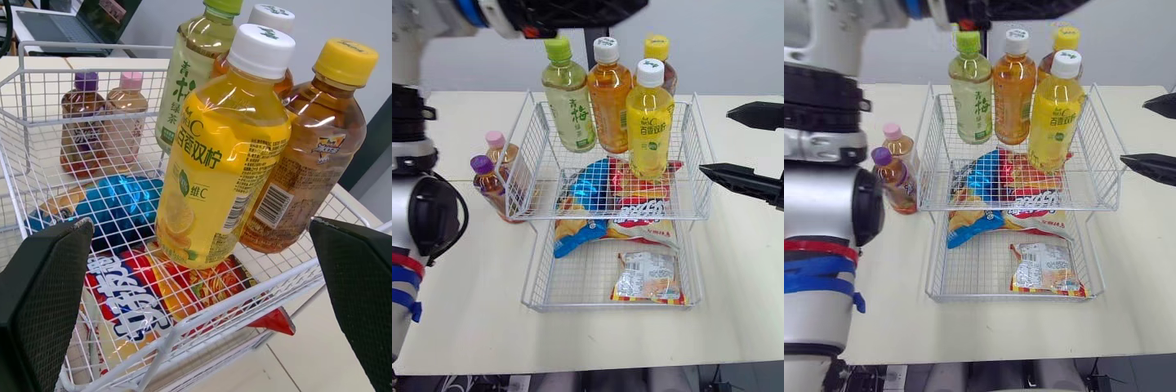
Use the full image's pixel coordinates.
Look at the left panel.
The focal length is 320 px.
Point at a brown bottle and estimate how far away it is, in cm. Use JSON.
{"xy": [316, 155], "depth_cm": 21.1}
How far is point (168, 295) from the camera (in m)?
0.253
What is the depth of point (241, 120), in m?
0.158
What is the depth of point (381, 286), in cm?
6.9
